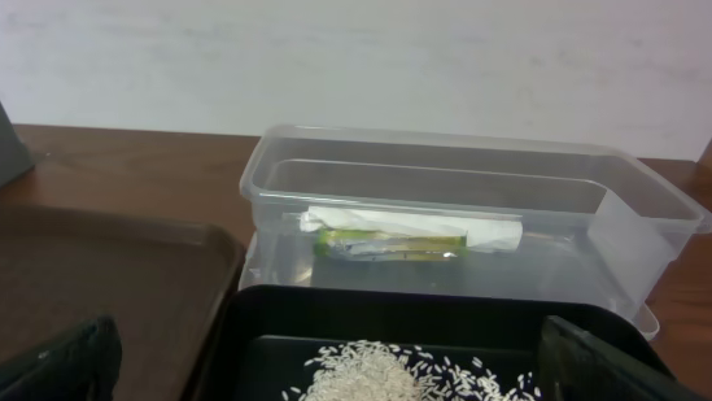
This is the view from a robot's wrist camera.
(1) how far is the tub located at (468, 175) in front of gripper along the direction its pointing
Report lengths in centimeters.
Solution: Something like 29.6 centimeters.
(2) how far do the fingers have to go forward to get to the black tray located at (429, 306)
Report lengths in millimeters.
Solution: About 165 millimeters.
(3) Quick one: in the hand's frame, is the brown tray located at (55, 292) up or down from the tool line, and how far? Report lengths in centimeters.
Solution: In gripper coordinates, the vertical correction needed to align with the brown tray located at (55, 292) is 13.3 centimeters down.
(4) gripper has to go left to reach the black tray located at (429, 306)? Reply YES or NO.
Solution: NO
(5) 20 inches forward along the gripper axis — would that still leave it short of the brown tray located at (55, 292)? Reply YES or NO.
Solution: NO
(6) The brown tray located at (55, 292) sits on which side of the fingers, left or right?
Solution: Easy: left.
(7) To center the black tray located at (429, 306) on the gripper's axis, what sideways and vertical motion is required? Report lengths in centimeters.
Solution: Move the gripper 7.5 centimeters right and 12.0 centimeters down.
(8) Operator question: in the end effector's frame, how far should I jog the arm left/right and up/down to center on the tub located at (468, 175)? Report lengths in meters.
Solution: To center the tub located at (468, 175) on the tool axis, the gripper moves 0.136 meters right and 0.074 meters down.
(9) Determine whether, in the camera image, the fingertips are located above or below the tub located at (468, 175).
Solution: The fingertips appear below the tub located at (468, 175) in the camera image.
